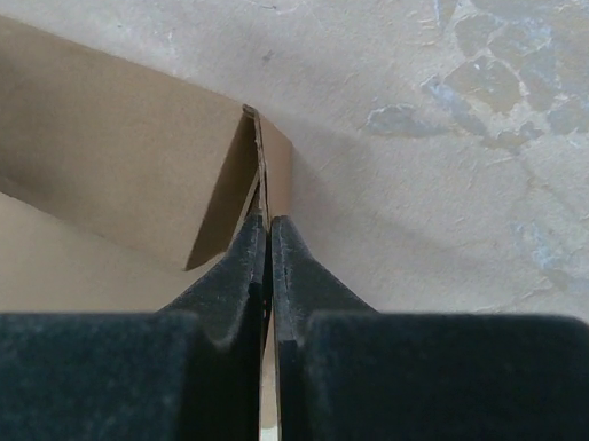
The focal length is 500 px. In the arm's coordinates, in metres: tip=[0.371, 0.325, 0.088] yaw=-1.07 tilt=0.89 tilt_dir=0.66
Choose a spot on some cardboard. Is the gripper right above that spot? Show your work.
Cardboard: at (63, 168)
Going straight down, the gripper lands at: (301, 205)
Offset right in the picture: about -0.055 m
Offset up in the picture: about 0.016 m
Picture right, in the arm's axes = (cos(yaw), sin(yaw)) = (cos(-1.07), sin(-1.07)) = (0.480, -0.877)
Picture up, in the arm's axes = (-sin(yaw), cos(yaw)) = (0.877, 0.480)
Move = offset right * picture right + offset up * picture up = -0.055 * (0.480, -0.877) + 0.016 * (0.877, 0.480) = (-0.012, 0.056) m
New position = tip + move = (0.371, 0.325) + (-0.012, 0.056) = (0.359, 0.381) m
Length of the move = sqrt((-0.012)^2 + 0.056^2) = 0.057 m
Lined up (within 0.02 m)? 0.057 >= 0.02, so no
